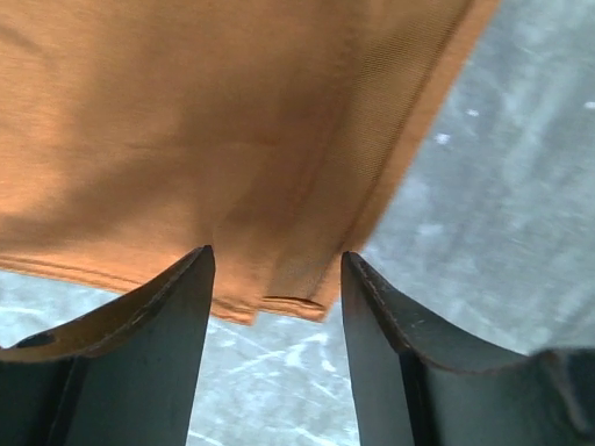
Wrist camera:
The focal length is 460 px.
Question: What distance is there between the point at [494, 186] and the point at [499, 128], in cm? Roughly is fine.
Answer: The straight-line distance between the point at [494, 186] and the point at [499, 128] is 2 cm.

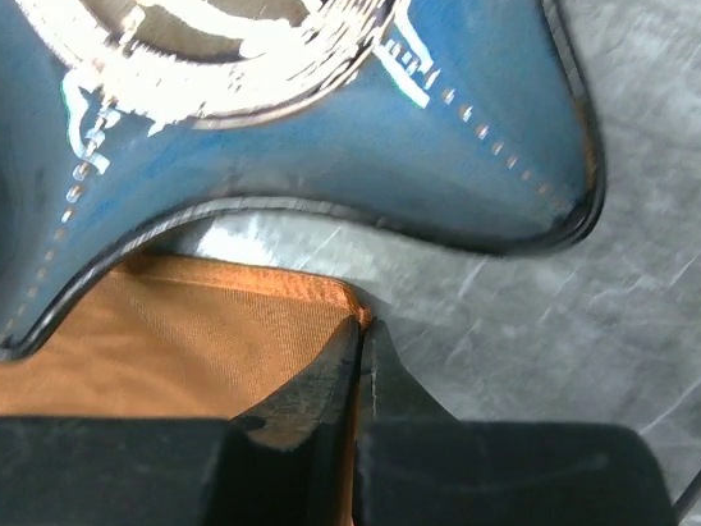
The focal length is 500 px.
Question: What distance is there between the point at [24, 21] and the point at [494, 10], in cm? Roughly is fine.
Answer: The straight-line distance between the point at [24, 21] and the point at [494, 10] is 11 cm.

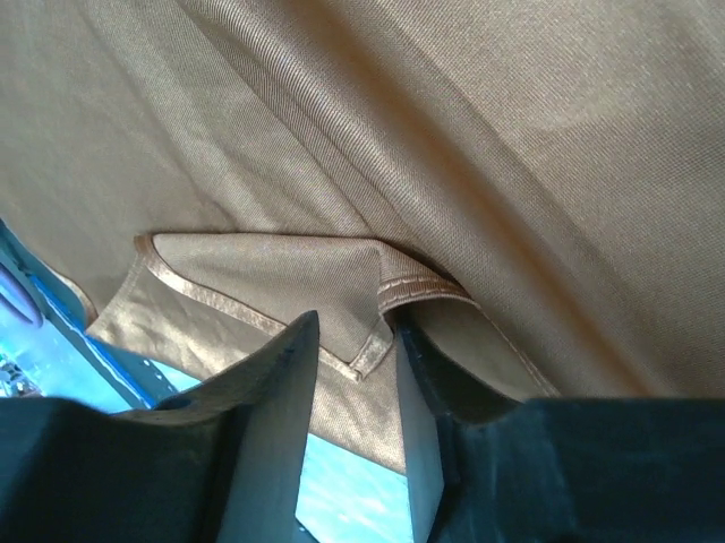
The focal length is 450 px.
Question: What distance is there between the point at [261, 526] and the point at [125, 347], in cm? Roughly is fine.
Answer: The straight-line distance between the point at [261, 526] and the point at [125, 347] is 26 cm.

